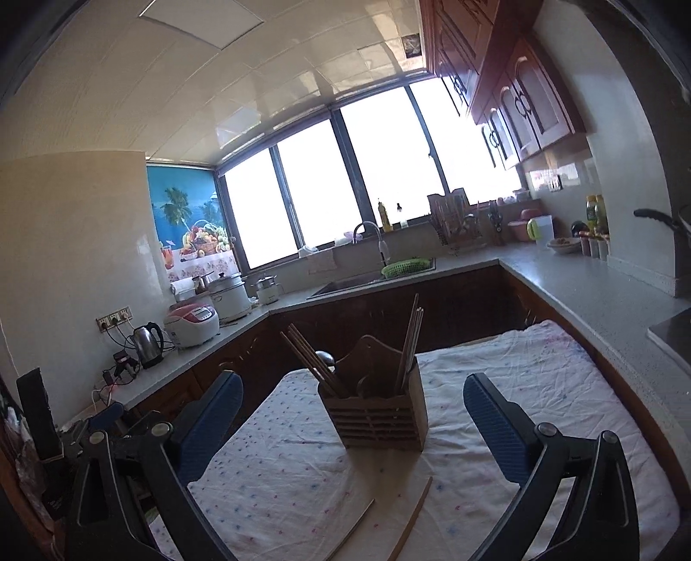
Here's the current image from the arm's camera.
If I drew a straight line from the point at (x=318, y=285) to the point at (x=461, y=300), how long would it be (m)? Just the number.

1.163

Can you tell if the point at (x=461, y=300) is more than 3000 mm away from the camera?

no

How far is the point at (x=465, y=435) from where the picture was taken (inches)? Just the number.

13.9

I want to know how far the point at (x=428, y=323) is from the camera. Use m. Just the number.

1.408

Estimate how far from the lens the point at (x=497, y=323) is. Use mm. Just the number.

1286

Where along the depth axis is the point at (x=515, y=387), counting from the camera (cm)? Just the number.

40.7

